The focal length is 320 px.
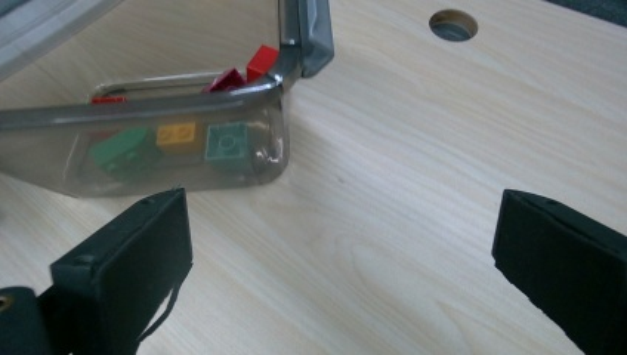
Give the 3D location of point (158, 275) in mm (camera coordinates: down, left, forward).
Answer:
(23, 36, 74)

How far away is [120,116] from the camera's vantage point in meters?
0.143

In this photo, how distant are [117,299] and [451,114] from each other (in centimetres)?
29.2

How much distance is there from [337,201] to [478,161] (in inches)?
4.84

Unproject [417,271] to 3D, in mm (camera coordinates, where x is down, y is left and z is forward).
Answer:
(68, -76, 232)

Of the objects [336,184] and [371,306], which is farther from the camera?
[336,184]

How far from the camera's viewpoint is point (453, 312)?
0.219m

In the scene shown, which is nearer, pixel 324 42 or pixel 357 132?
pixel 324 42

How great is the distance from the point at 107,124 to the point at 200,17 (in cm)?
25.9

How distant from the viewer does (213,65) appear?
0.320 m

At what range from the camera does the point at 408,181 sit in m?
0.263

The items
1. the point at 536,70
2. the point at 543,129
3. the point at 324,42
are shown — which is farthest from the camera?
the point at 536,70

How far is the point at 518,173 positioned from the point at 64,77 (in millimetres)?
427

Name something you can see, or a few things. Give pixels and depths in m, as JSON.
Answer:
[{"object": "bin wall", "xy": [45, 173], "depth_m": 0.210}]

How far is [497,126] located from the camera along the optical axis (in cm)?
28.2

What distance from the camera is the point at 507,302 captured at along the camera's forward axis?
22.0 centimetres

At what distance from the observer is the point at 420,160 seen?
271 millimetres

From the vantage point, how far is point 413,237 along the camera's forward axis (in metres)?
0.243
